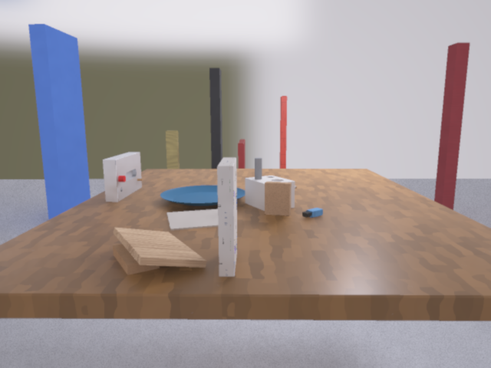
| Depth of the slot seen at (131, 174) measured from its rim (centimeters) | 1.0 |
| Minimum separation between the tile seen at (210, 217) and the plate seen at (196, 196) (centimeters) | 1.3 |
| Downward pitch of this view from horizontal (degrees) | 11 |
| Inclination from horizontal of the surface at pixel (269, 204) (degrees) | 90 |
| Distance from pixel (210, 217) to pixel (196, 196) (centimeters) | 18.0 |
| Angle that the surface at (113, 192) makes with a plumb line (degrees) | 0 |
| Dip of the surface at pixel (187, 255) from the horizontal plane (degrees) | 15 |
